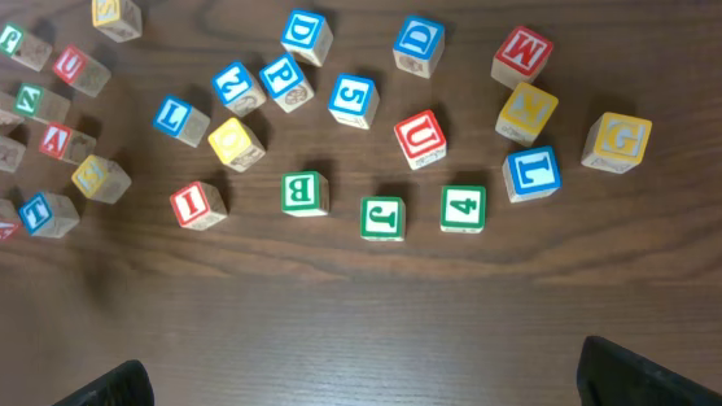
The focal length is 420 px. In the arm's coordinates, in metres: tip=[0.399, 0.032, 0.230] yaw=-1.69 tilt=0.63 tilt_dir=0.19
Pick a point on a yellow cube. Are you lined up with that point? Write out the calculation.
Yellow cube: pixel (526, 112)
Going straight down, the gripper lands at: (418, 326)
Offset right in the picture ~ 0.081 m
Offset up in the picture ~ 0.150 m
Picture right, in the arm's axes = (cos(yaw), sin(yaw)) = (cos(-1.69), sin(-1.69)) = (-0.119, -0.993)
Picture up, in the arm's axes = (-sin(yaw), cos(yaw)) = (0.993, -0.119)
Move = offset right * picture right + offset up * picture up = 0.081 * (-0.119, -0.993) + 0.150 * (0.993, -0.119) = (0.139, -0.098) m
Goal = tip + move = (0.399, 0.032) + (0.139, -0.098) = (0.538, -0.066) m
Length of the move = sqrt(0.139**2 + (-0.098)**2) = 0.170 m
Lined up (within 0.02 m)? 0.170 >= 0.02, so no
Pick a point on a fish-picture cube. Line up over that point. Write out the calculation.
Fish-picture cube: pixel (529, 167)
Going straight down, the gripper lands at: (418, 326)
Offset right in the picture ~ 0.080 m
Offset up in the picture ~ 0.109 m
Picture right, in the arm's axes = (cos(yaw), sin(yaw)) = (cos(-1.69), sin(-1.69)) = (-0.119, -0.993)
Picture up, in the arm's axes = (-sin(yaw), cos(yaw)) = (0.993, -0.119)
Move = offset right * picture right + offset up * picture up = 0.080 * (-0.119, -0.993) + 0.109 * (0.993, -0.119) = (0.099, -0.092) m
Goal = tip + move = (0.399, 0.032) + (0.099, -0.092) = (0.498, -0.060) m
Length of the move = sqrt(0.099**2 + (-0.092)**2) = 0.135 m
Already lined up (within 0.02 m)? 0.135 >= 0.02, so no
